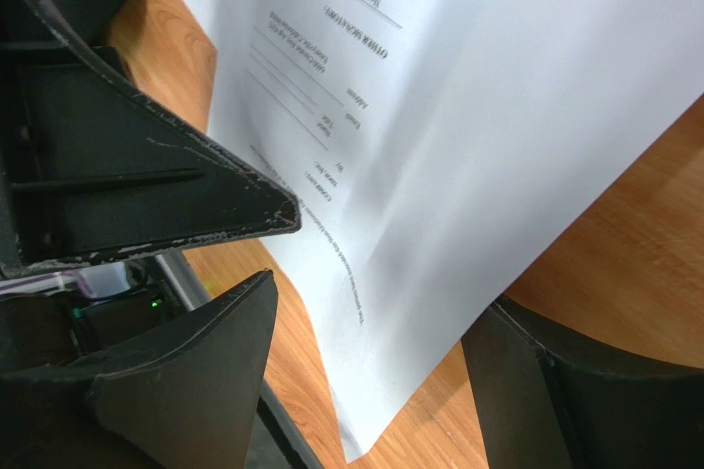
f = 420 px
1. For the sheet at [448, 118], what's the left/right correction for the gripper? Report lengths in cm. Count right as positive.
+2.7
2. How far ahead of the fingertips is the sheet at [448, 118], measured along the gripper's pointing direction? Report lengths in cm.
3.8
